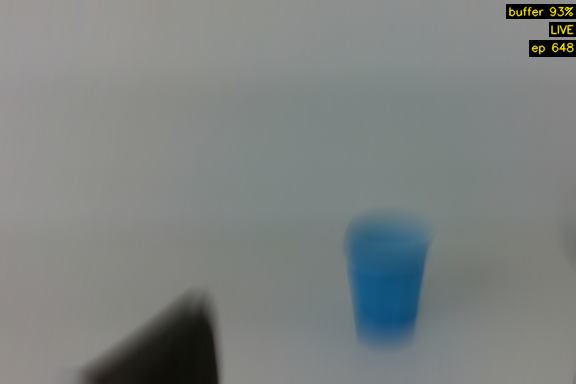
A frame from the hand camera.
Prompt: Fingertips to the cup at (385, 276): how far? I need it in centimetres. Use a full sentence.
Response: From the end effector fingertips to the cup at (385, 276) it is 33.4 cm.

